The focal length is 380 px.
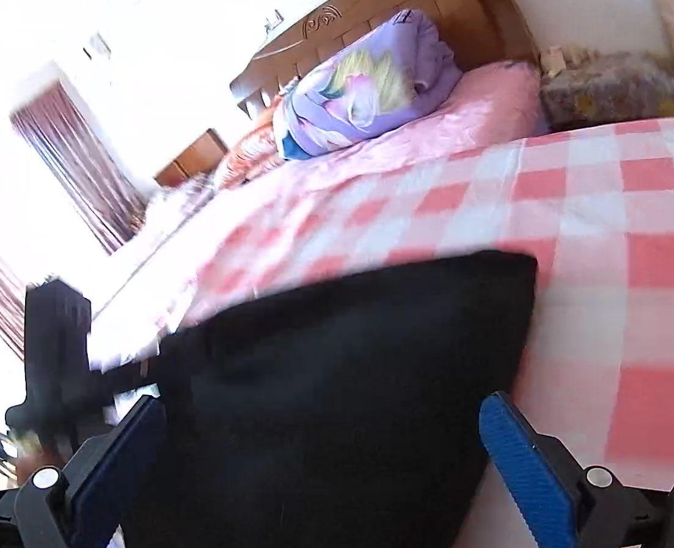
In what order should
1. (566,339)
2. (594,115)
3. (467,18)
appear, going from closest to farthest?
(566,339), (594,115), (467,18)

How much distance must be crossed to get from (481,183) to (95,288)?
324.8cm

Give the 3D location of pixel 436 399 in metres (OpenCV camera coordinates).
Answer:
(0.047, 0.058, 0.165)

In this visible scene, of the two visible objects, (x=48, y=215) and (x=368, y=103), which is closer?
(x=368, y=103)

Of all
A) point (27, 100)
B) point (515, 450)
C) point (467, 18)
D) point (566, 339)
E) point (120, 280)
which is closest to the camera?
point (515, 450)

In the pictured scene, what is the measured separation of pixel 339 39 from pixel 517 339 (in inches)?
71.09

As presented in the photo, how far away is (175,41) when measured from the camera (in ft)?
7.25

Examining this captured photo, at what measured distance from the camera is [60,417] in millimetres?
175

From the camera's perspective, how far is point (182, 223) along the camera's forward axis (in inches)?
96.79

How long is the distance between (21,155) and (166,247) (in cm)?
309.3

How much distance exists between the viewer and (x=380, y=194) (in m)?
0.49

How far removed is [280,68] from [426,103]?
1.18 m

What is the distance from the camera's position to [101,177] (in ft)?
11.78

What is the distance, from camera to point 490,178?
368 mm

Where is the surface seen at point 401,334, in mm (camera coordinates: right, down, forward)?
(35, 33, 204)

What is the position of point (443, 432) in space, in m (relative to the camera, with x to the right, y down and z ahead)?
(0.048, 0.070, 0.153)

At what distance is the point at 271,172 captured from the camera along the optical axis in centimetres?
165.1

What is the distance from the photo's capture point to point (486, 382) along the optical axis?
169 millimetres

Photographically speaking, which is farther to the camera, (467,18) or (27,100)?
(27,100)

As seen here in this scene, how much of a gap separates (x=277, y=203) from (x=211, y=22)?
2.07m

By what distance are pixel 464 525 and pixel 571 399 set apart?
0.08 m

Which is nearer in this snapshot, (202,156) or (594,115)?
(594,115)

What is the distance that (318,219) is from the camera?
0.55m
